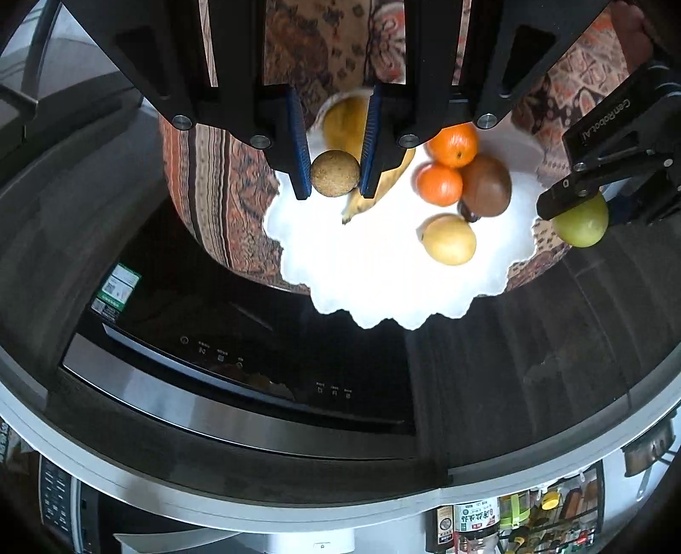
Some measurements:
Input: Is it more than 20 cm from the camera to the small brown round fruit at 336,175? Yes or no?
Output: No
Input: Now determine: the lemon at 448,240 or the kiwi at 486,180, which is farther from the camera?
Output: The more distant is the lemon.
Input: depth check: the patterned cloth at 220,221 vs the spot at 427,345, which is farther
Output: The more distant is the spot at 427,345.
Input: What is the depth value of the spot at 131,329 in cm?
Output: The depth is 24.9 cm.
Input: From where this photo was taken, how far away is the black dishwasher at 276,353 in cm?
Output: It's 37.4 cm away.
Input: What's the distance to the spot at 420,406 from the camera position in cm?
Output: Roughly 47.0 cm.
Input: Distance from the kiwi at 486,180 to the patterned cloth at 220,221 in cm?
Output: About 29.2 cm.
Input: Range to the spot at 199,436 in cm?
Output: Estimated at 22.8 cm.
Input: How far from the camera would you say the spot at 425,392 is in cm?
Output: Its depth is about 49.7 cm.
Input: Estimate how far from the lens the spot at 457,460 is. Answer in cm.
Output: Somewhere near 34.7 cm.
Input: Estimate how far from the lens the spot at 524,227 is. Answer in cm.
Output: Estimated at 23.3 cm.
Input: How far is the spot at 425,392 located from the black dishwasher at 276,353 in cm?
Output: Close to 34.4 cm.
